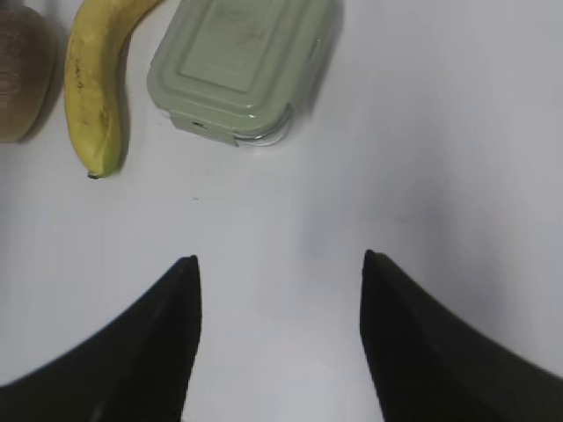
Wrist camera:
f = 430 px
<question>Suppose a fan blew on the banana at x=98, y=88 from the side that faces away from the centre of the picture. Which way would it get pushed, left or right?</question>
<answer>Right.</answer>
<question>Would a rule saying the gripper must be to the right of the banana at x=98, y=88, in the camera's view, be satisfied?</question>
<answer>Yes.</answer>
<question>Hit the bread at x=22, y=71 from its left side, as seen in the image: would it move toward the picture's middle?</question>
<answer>Yes.</answer>
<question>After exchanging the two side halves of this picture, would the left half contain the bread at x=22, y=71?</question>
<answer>No.</answer>
